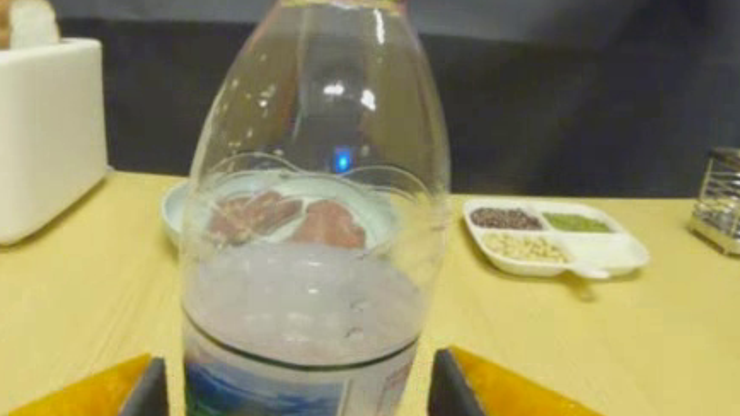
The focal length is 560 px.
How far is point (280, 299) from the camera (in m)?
0.110
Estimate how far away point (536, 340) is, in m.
0.308
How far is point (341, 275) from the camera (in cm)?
10.9
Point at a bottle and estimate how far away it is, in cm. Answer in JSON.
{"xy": [316, 210], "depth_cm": 10.8}
